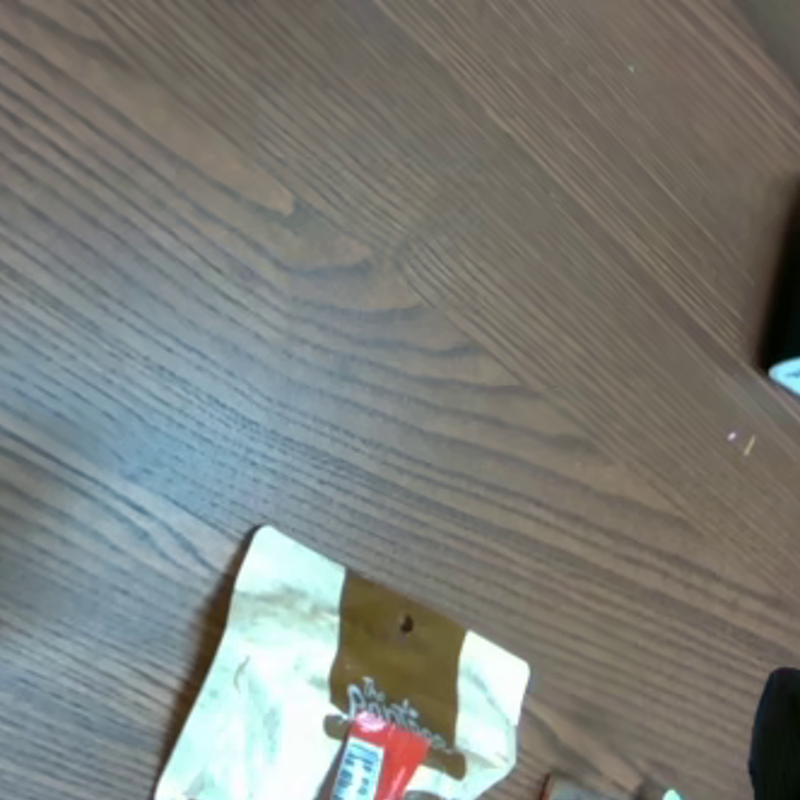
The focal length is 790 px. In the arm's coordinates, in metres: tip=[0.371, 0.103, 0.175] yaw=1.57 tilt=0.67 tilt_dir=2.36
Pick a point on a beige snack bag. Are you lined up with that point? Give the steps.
Beige snack bag: at (333, 649)
Going straight down, the gripper lands at: (57, 533)
Error right in the image ≈ 0.094 m
Error up in the image ≈ -0.044 m
Image right, in the arm's axes = (cos(yaw), sin(yaw)) = (cos(1.57), sin(1.57)) = (0.001, 1.000)
Image up, in the arm's axes = (-sin(yaw), cos(yaw)) = (-1.000, 0.001)
Move = error right × image right + error up × image up = 0.094 × (0.001, 1.000) + (-0.044) × (-1.000, 0.001) = (0.044, 0.094) m
Goal = tip + move = (0.371, 0.103) + (0.044, 0.094) = (0.415, 0.197) m
Length of the move = √(0.044² + 0.094²) = 0.104 m
Lined up (within 0.02 m)? 0.104 ≥ 0.02, so no
